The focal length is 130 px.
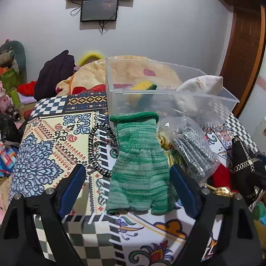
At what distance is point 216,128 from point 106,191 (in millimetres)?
247

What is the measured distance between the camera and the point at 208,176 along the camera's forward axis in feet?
0.395

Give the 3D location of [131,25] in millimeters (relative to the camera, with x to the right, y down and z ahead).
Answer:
(0, -1255, 1073)

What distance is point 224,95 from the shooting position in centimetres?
21.9

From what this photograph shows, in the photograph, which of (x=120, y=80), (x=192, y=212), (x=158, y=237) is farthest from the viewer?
(x=120, y=80)

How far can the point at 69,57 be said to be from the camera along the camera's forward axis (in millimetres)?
710

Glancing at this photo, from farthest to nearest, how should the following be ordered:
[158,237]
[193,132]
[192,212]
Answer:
1. [193,132]
2. [158,237]
3. [192,212]

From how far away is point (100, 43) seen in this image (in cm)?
116.1

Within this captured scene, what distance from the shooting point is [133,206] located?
10.7cm

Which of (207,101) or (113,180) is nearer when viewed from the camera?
(113,180)

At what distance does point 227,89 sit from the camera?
1.630 metres

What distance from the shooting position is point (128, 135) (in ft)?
0.418

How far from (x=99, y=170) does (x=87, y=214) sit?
56mm

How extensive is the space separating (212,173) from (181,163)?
1.65 inches

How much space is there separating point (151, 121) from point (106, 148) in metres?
0.073

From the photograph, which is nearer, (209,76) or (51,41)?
(209,76)

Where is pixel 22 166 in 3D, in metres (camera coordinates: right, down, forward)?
(-0.161, 0.049, 0.125)

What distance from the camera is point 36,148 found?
15.1 centimetres

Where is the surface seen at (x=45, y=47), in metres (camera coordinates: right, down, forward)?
(-1.024, -1.011, 0.945)

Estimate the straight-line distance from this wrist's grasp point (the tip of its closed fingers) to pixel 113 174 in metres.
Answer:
0.019

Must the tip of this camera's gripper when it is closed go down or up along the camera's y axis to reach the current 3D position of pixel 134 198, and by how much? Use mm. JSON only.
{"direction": "down", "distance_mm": 28}

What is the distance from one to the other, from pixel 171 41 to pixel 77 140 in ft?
5.834

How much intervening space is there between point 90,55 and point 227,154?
1.557 meters

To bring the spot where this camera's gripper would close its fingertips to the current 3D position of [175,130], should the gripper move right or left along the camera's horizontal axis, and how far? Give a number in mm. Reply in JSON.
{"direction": "right", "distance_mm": 57}

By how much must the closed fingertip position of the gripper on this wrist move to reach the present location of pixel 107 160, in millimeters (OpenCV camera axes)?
(-27, 2, 26)

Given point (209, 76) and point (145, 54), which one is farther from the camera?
point (145, 54)

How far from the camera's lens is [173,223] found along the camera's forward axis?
0.106 meters
